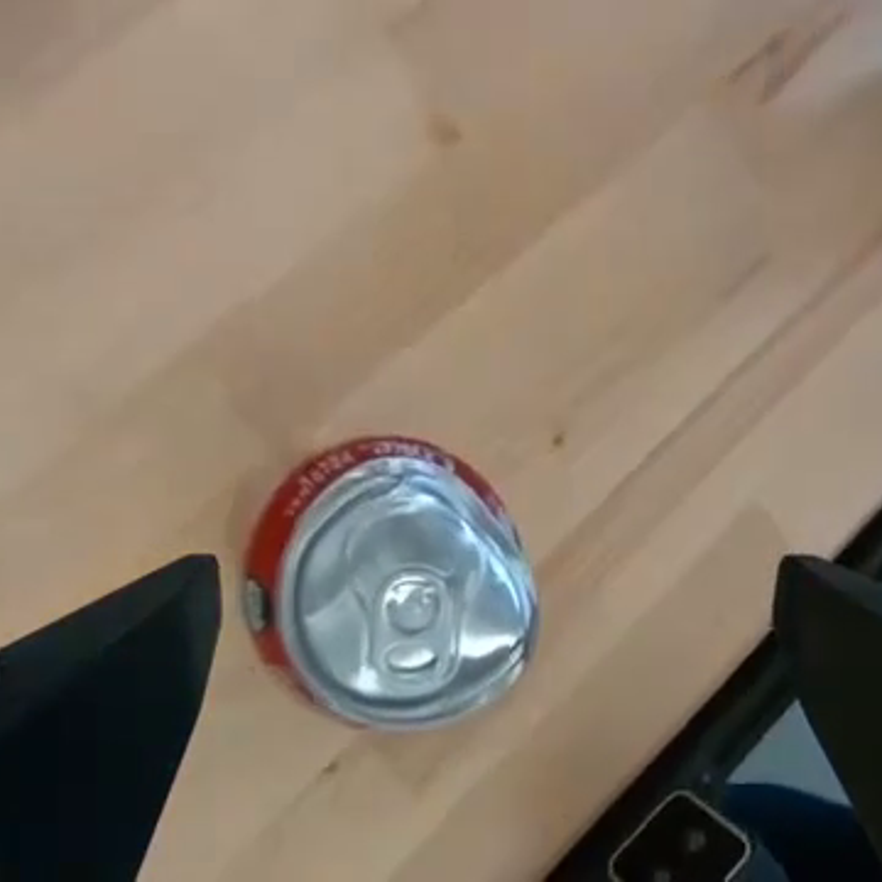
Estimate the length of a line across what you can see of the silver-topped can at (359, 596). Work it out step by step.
True size ≈ 5.9 cm
Opposite edges: (256, 638), (515, 534)
Size in the image = sqrt((515 - 256)^2 + (638 - 534)^2) = 279 px
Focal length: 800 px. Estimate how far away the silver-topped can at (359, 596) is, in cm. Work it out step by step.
Distance from the camera = focal length * true size / size in the image = 800 * 5.9 / 279 = 16.9 cm
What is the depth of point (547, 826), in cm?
30.9
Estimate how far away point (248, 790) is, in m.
0.278
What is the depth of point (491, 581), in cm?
16.5
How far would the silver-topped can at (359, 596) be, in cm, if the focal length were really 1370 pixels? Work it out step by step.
Distance from the camera = focal length * true size / size in the image = 1370 * 5.9 / 279 = 29.0 cm
